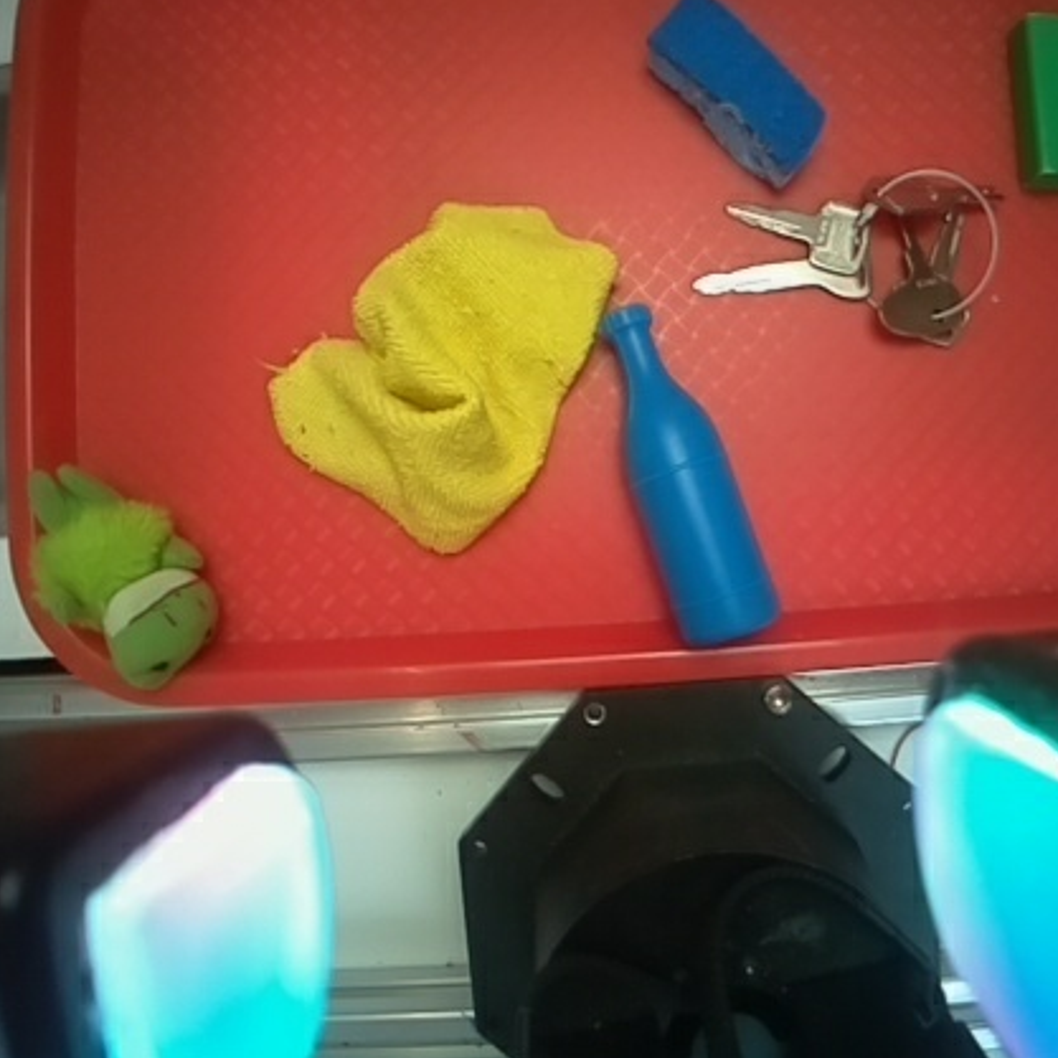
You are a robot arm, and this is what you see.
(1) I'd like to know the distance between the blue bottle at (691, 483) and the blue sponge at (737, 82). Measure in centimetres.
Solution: 13.4 centimetres or so.
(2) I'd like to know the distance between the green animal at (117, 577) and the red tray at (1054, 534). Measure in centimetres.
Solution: 30.7 centimetres or so.
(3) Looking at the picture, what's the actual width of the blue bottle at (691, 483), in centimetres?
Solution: Around 3.0 centimetres across.
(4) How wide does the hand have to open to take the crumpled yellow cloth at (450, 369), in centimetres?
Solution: Approximately 7.2 centimetres.
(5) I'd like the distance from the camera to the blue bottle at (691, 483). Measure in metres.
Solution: 0.253 metres from the camera.
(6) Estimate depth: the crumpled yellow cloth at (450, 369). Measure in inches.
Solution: Roughly 9.4 inches from the viewpoint.
